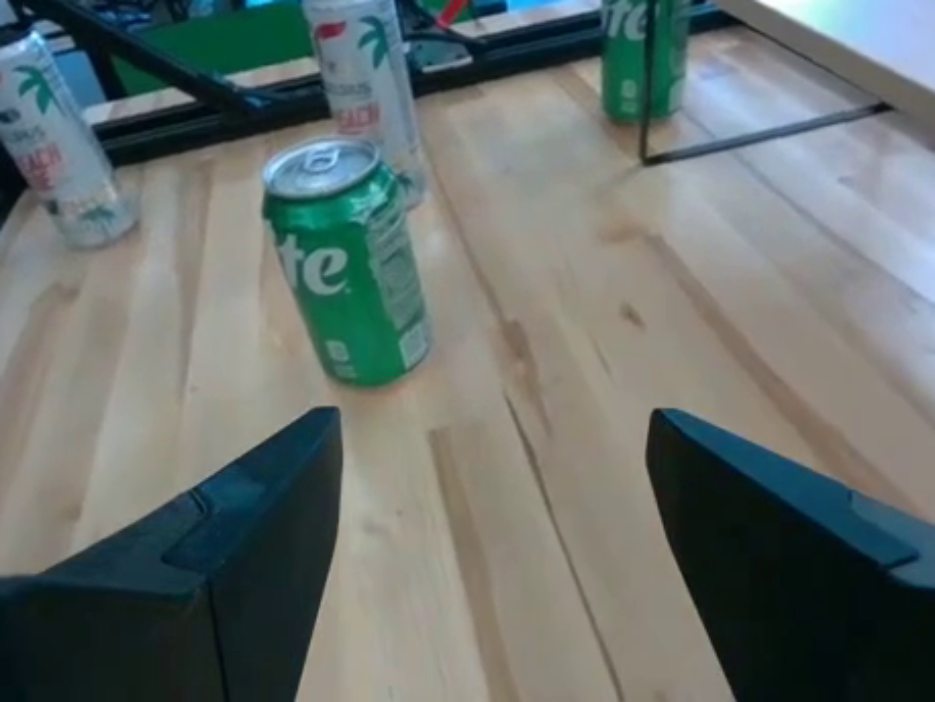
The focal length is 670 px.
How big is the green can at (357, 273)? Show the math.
Real size ≈ 12.7 cm
Opposite edges: (310, 140), (395, 379)
Apparent size = √((395 - 310)² + (379 - 140)²) = 254 px
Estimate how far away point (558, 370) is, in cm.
35.3
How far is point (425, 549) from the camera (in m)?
0.288
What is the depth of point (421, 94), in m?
0.645
